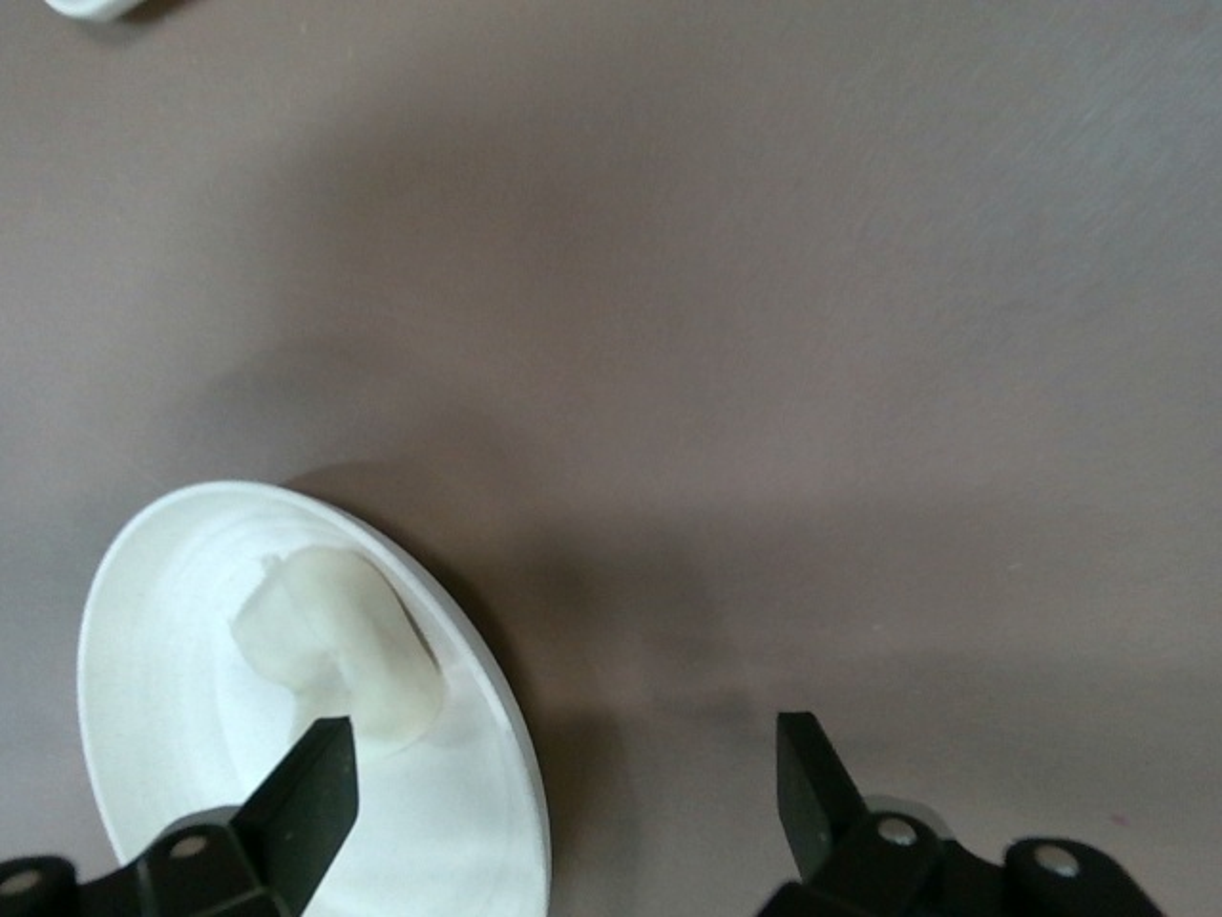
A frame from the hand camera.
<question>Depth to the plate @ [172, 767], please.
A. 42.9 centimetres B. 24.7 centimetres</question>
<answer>B. 24.7 centimetres</answer>
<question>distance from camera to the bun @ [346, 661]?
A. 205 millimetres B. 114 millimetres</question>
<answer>A. 205 millimetres</answer>
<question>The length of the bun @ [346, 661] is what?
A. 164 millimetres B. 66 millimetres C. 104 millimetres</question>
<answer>B. 66 millimetres</answer>
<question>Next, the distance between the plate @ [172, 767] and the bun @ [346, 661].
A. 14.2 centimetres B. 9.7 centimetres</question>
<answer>B. 9.7 centimetres</answer>
